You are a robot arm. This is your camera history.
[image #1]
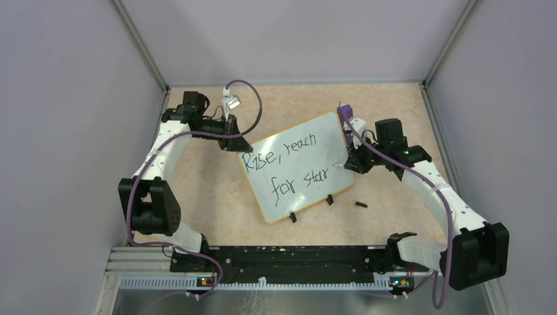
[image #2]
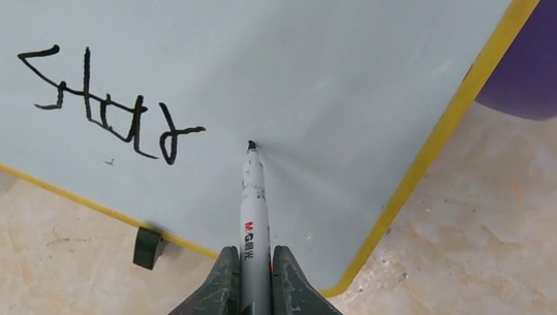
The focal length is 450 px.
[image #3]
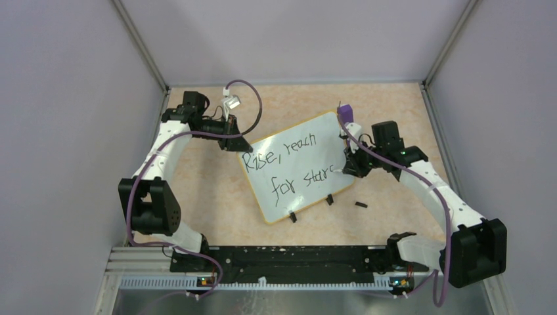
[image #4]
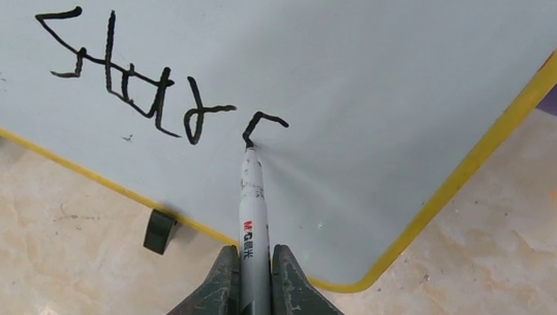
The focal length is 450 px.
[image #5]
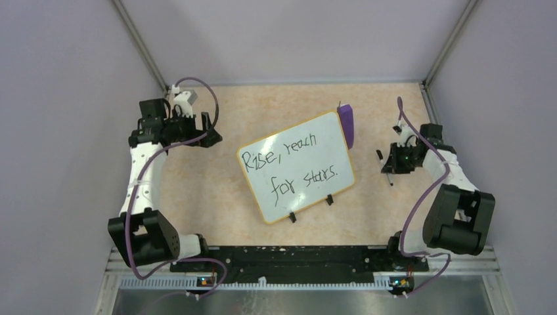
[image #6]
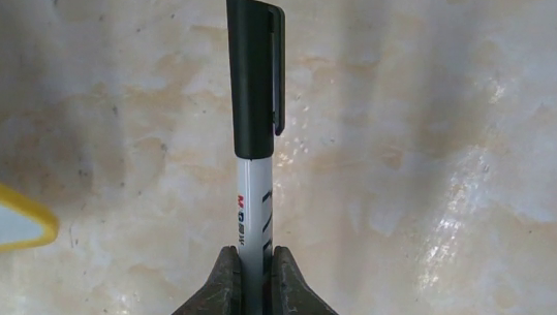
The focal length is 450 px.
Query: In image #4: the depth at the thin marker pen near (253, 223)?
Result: 5.8 inches
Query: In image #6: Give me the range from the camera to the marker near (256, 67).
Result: 4.5 inches
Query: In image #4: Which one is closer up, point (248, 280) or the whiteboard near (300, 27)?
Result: point (248, 280)
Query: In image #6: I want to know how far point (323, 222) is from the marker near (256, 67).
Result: 4.0 inches
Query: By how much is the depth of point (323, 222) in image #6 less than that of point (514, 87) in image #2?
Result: 1.3 inches
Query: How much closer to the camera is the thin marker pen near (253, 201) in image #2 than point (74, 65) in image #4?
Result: 1.6 inches
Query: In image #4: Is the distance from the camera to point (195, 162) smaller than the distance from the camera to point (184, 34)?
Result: no
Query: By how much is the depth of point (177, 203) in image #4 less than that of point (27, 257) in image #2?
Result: 2.4 inches
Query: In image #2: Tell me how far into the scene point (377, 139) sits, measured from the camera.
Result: 6.4 inches
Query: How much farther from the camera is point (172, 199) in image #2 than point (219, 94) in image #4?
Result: 2.3 inches
